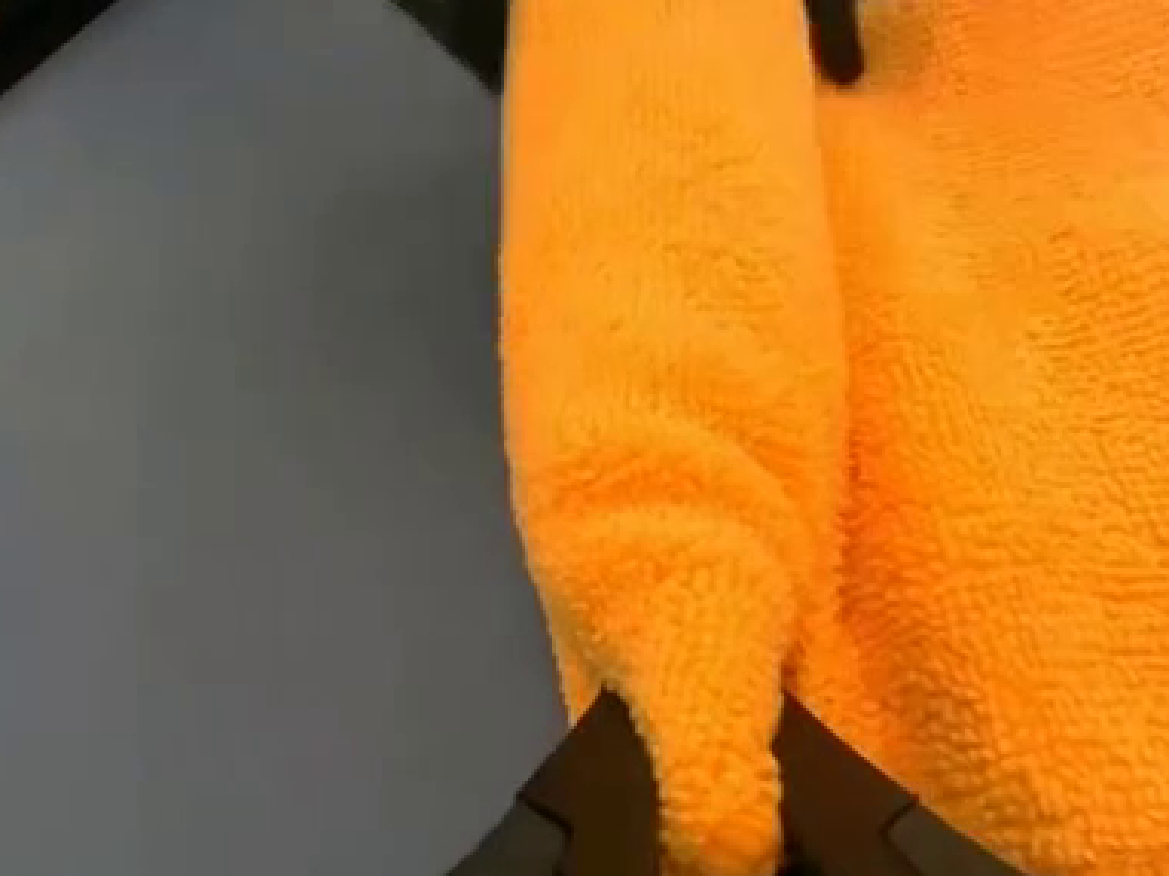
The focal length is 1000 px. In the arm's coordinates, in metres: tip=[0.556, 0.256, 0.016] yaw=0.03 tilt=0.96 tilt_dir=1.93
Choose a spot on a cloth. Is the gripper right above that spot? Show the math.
Cloth: pixel (666, 611)
Where the gripper would land: (683, 722)
Offset right in the image ≈ 0.005 m
Offset up in the image ≈ 0.004 m
Image right, in the arm's axes = (cos(yaw), sin(yaw)) = (cos(0.03), sin(0.03)) = (1.000, 0.030)
Image up, in the arm's axes = (-sin(yaw), cos(yaw)) = (-0.030, 1.000)
Move = offset right · image right + offset up · image up = 0.005 · (1.000, 0.030) + 0.004 · (-0.030, 1.000) = (0.005, 0.004) m
New position = tip + move = (0.556, 0.256) + (0.005, 0.004) = (0.561, 0.260) m
Length of the move = √(0.005² + 0.004²) = 0.006 m
Lined up (within 0.02 m)? 0.006 < 0.02, so yes
